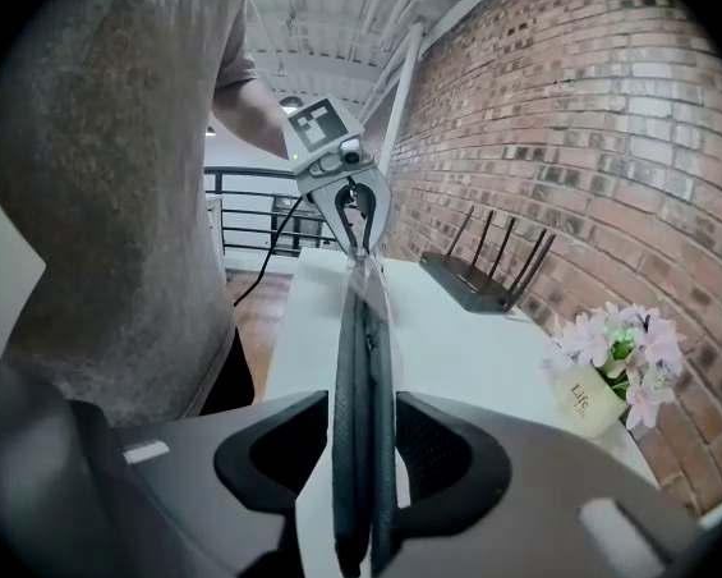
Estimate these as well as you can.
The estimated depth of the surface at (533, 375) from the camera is 24cm.
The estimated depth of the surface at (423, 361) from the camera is 24cm.
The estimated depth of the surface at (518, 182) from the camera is 48cm.
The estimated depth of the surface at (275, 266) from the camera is 193cm.
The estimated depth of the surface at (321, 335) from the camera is 24cm.
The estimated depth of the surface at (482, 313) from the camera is 39cm.
